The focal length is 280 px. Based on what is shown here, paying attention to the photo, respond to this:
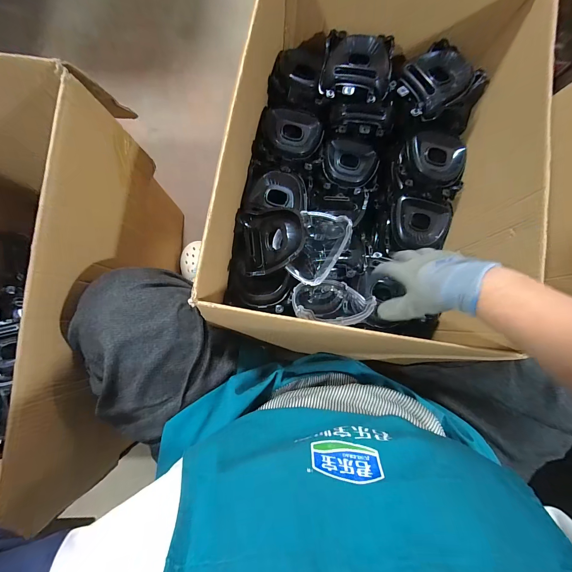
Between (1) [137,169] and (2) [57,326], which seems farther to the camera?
(1) [137,169]

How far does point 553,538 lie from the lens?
0.613 feet

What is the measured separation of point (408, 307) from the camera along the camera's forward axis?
0.402m

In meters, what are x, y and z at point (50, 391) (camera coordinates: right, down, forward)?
(-0.309, 0.138, 0.373)

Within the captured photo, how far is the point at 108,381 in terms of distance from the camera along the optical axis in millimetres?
355

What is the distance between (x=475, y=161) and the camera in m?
0.543

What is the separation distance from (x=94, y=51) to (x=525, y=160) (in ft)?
3.693

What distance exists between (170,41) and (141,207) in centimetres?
63.5

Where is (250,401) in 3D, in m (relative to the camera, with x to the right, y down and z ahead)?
(-0.047, 0.154, 0.382)

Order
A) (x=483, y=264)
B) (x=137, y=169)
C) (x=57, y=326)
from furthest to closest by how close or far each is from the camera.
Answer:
(x=137, y=169) > (x=57, y=326) > (x=483, y=264)

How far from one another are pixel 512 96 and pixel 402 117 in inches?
7.07

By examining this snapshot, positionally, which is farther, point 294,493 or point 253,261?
point 253,261

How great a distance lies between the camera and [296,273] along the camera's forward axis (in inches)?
20.53

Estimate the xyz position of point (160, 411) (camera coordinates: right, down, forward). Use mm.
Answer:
(-164, 164, 371)

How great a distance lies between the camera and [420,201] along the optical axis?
586 millimetres

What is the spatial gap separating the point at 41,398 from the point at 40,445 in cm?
6.2

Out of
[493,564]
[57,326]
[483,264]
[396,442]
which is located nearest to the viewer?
[493,564]

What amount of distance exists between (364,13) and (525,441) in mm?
923

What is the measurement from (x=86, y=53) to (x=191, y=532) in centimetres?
118.4

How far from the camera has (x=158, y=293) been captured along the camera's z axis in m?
0.392

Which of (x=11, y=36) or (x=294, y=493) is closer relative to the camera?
(x=294, y=493)

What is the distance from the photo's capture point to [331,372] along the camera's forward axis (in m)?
0.483

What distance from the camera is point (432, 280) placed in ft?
1.209
